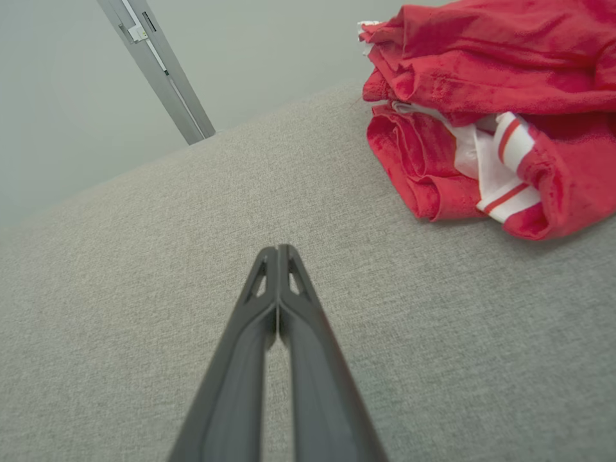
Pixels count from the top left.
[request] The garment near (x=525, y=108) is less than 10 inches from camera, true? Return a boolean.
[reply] True
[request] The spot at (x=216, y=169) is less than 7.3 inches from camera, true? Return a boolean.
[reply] False
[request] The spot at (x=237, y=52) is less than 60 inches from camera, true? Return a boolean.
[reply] True
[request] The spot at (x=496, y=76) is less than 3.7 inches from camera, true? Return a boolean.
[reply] False
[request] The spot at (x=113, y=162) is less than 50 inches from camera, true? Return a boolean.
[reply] True
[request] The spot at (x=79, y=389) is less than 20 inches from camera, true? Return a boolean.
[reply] True
